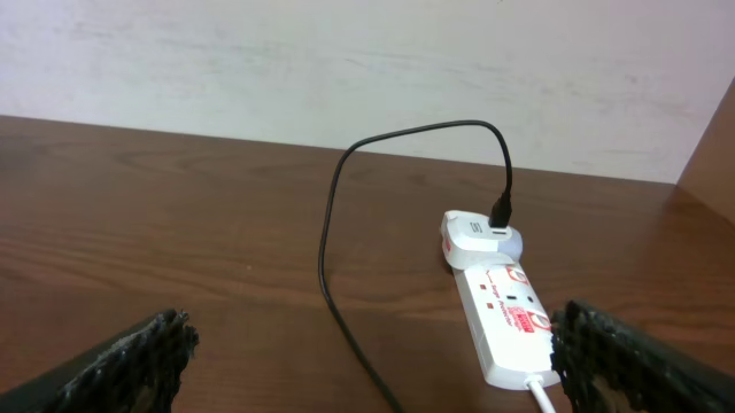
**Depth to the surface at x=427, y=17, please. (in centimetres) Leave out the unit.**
52.3

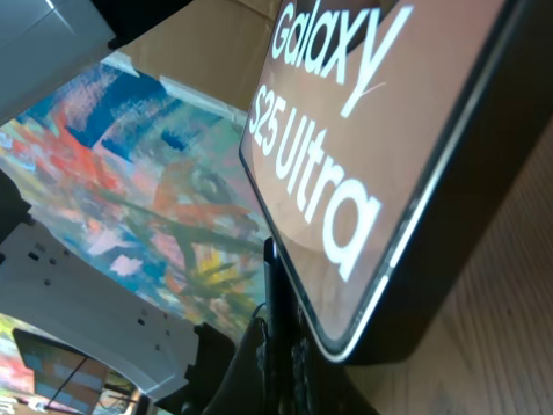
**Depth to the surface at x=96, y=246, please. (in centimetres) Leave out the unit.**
125.9

